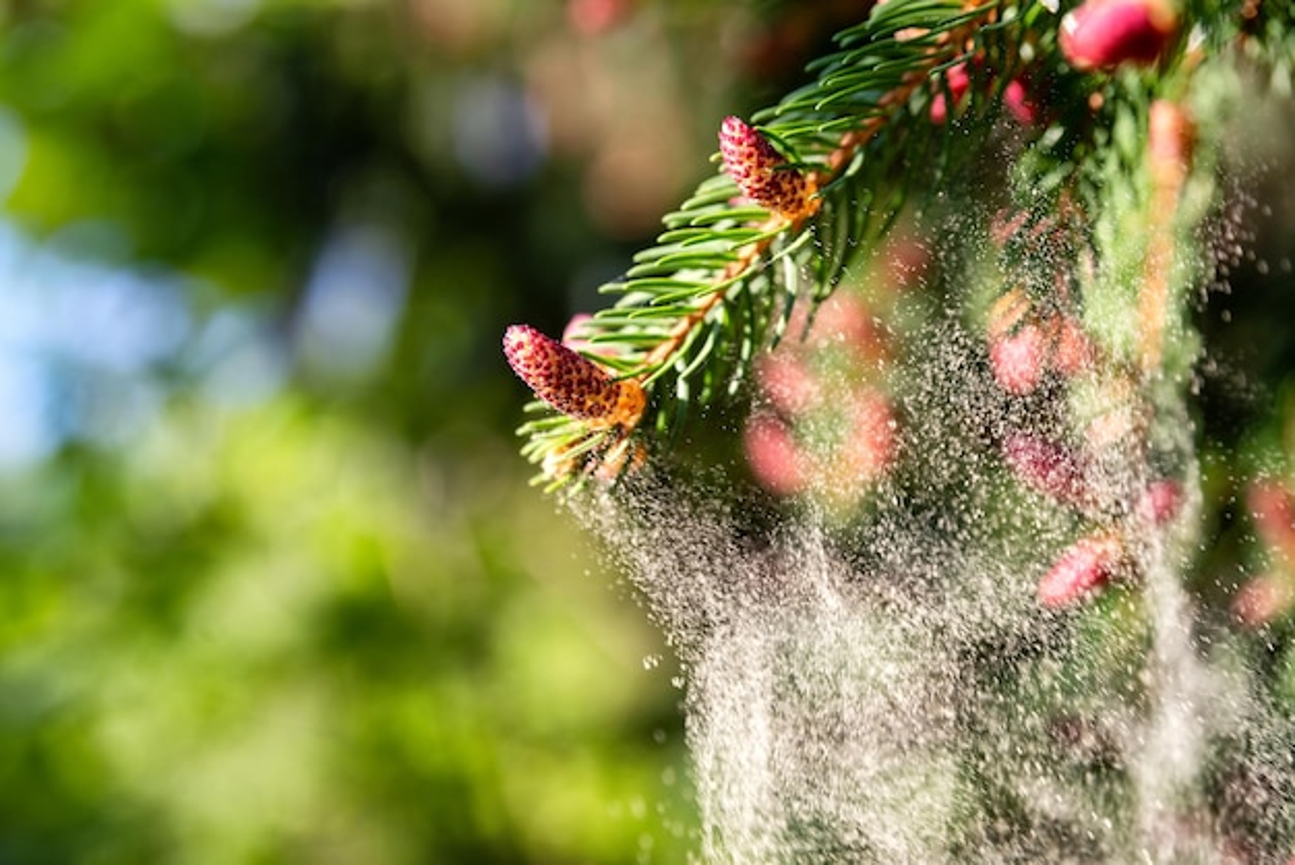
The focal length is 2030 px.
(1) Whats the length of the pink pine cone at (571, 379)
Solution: 2.4 centimeters
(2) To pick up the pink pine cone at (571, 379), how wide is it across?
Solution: 0.8 centimeters
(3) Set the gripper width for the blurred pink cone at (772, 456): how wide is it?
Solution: 1.0 centimeters
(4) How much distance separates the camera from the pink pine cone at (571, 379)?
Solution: 30.7 centimeters
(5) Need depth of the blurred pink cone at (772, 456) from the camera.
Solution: 40.9 centimeters
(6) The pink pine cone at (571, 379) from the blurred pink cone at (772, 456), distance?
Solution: 10.9 centimeters
